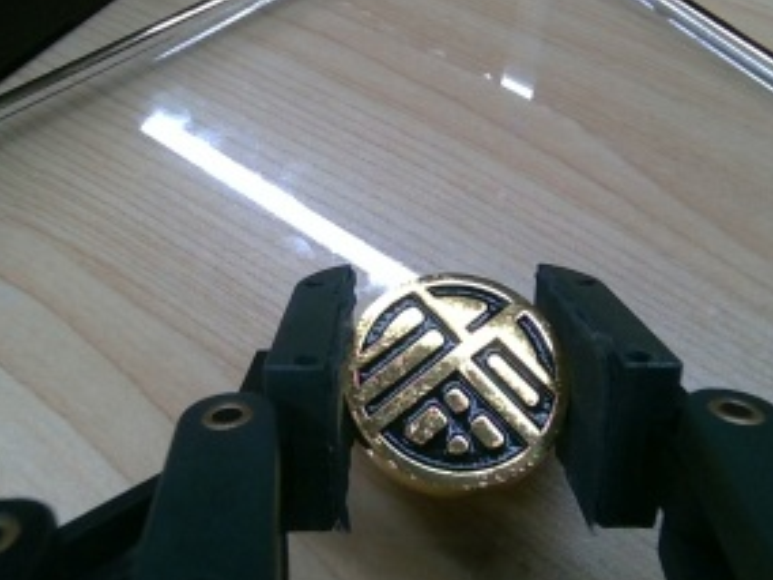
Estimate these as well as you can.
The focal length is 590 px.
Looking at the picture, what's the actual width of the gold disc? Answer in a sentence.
The width across the gold disc works out to 28 mm.
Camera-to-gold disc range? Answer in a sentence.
Relative to the camera, the gold disc sits at a depth of 77 mm.
